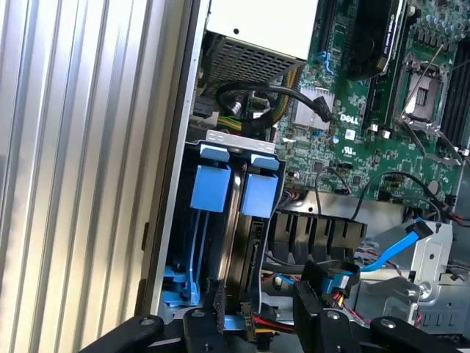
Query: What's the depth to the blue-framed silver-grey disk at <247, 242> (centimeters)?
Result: Approx. 19.1 centimeters
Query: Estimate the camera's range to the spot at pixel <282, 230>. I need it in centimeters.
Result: Approx. 26.1 centimeters
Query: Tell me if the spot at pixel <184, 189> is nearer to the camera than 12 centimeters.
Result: No
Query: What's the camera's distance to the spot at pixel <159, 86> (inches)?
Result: Approx. 12.4 inches
